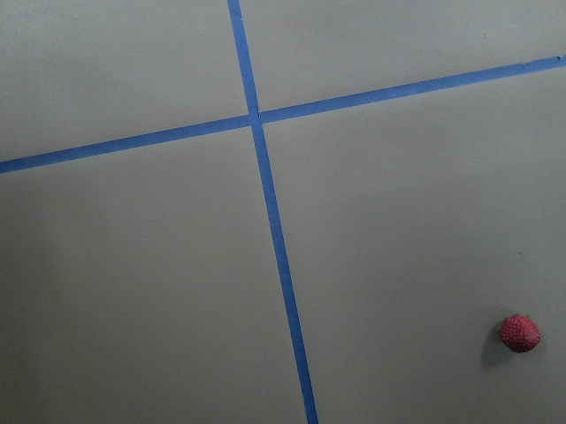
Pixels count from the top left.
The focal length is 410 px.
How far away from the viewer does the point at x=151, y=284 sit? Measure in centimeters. ~36.3 cm
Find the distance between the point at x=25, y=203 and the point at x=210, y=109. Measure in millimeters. ~182 mm
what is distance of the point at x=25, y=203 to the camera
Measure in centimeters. ~35.9 cm
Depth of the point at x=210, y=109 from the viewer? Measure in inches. ~13.9 in
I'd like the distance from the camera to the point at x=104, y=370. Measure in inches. ~14.5 in
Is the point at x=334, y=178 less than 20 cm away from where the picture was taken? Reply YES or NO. NO
